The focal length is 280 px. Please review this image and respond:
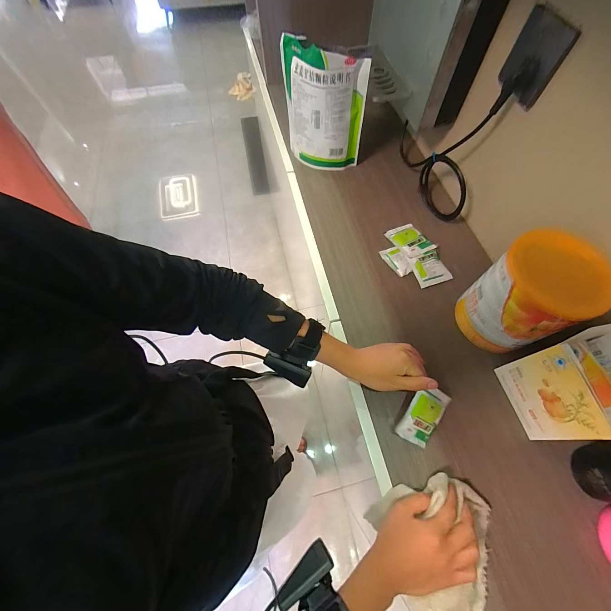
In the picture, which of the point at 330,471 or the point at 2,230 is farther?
the point at 330,471

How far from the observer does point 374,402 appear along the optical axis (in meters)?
0.43

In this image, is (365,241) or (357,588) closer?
(357,588)

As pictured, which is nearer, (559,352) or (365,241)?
(559,352)

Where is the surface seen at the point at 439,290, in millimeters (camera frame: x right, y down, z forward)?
(250, -28, 504)

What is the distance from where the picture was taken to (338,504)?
109.5 cm

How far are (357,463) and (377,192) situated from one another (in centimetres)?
102.2

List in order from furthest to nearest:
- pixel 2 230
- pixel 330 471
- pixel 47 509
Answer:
pixel 330 471, pixel 2 230, pixel 47 509

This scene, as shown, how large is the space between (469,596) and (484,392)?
0.815ft

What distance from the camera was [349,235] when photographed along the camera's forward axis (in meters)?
0.56

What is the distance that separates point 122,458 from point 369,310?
15.53 inches

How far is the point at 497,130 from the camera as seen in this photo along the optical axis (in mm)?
472

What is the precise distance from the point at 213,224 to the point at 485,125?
1.47 metres

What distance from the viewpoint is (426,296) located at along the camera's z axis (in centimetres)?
50.0

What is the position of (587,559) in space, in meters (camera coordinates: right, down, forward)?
(0.374, 0.336, 0.355)

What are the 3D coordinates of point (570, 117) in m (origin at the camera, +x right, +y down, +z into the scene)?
(0.434, -0.306, 0.434)

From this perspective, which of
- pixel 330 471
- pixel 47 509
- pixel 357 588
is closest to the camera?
pixel 47 509

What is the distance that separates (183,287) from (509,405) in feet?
1.61

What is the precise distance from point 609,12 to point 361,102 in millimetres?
343

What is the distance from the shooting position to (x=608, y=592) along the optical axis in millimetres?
340

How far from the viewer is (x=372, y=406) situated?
431 millimetres

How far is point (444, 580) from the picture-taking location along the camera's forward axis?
1.003 ft

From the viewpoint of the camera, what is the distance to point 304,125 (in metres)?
0.59
